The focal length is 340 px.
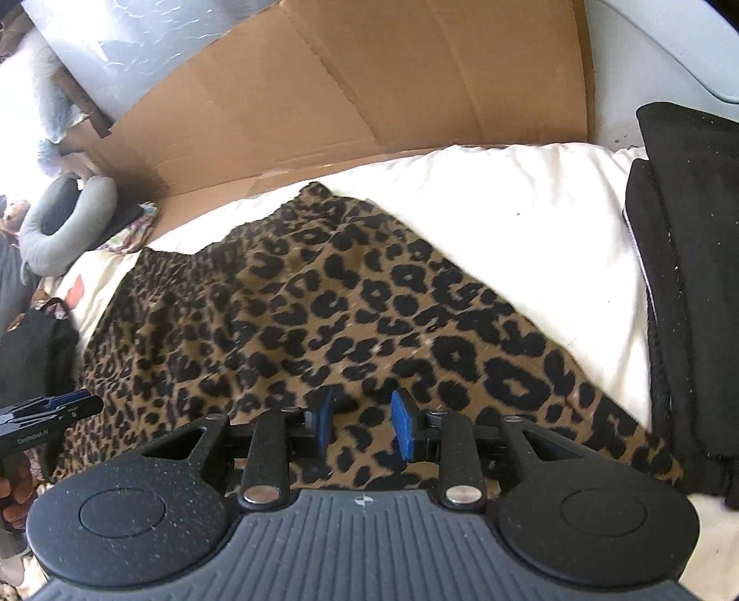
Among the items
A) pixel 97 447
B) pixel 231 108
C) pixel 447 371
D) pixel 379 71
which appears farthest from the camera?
pixel 231 108

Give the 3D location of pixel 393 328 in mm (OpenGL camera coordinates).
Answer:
(19, -9, -214)

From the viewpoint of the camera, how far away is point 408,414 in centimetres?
10.0

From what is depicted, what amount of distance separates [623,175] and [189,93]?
526 millimetres

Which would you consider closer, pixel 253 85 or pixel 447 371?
pixel 447 371

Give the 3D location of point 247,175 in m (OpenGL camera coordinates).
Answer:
(-0.187, 0.221, -0.501)

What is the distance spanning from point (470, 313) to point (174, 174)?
0.640 metres

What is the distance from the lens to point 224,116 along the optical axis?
0.397 m

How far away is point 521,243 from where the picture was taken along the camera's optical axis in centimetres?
21.9

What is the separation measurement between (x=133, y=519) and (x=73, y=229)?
722 mm

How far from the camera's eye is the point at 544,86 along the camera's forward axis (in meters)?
0.215

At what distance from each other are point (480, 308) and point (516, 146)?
16.7cm

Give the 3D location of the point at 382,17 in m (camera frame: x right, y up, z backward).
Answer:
(0.015, 0.240, -0.201)

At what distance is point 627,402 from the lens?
0.142m

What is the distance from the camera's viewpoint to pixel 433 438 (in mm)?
85

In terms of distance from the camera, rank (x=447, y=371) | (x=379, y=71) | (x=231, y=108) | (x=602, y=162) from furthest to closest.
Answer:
(x=231, y=108) > (x=379, y=71) > (x=602, y=162) > (x=447, y=371)

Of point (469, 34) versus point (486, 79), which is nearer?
point (469, 34)

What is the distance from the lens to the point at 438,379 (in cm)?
18.3

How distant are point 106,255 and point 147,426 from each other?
0.450 metres

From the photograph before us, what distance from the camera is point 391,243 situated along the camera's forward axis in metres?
0.248

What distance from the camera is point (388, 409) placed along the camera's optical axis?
7.42 inches

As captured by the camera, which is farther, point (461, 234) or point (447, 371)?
point (461, 234)

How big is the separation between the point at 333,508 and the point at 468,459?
1.26 inches
